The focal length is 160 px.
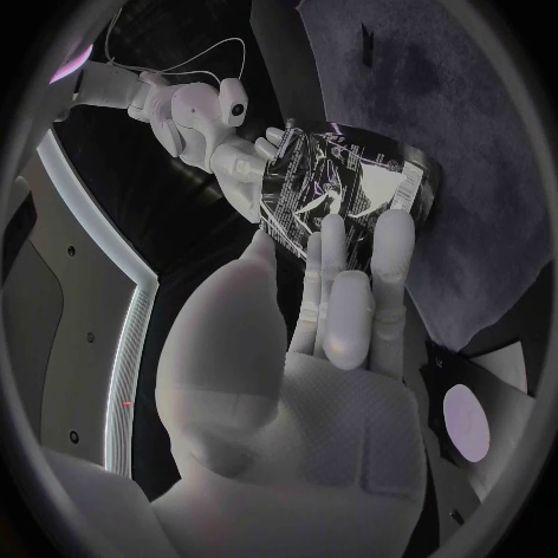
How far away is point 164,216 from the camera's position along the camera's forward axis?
3.357 feet

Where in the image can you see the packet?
(337, 189)

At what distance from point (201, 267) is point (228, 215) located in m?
0.390

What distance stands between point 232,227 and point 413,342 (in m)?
1.294

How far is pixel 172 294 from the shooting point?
3.719 ft

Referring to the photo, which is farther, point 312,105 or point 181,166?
point 181,166

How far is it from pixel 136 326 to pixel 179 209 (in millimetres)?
862

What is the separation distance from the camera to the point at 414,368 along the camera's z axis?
0.190 metres

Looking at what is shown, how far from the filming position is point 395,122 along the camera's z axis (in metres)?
0.099

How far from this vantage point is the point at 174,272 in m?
1.227

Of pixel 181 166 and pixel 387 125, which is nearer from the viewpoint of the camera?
pixel 387 125

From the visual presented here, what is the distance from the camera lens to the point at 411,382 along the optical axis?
0.199 metres

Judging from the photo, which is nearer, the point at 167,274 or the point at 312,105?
the point at 312,105

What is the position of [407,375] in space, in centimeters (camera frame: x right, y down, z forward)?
(23.4, 14.1, 21.6)

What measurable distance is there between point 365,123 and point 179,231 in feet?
4.416

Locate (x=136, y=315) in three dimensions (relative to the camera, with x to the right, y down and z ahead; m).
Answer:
(-1.193, 0.243, 1.021)

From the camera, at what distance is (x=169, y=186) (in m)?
0.923

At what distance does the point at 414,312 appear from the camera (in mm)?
173
